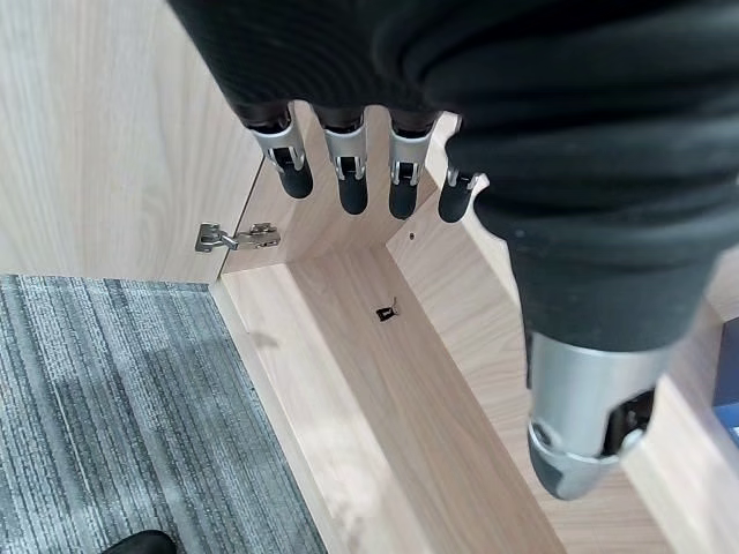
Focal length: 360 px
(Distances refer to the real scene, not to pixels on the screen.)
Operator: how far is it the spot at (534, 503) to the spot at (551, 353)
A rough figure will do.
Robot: 26 in
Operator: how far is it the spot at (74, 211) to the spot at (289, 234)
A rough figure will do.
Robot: 9 in
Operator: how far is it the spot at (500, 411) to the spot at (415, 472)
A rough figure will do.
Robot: 8 in
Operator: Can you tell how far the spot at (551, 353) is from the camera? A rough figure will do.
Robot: 3 in
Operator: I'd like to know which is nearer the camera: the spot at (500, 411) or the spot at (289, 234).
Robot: the spot at (289, 234)
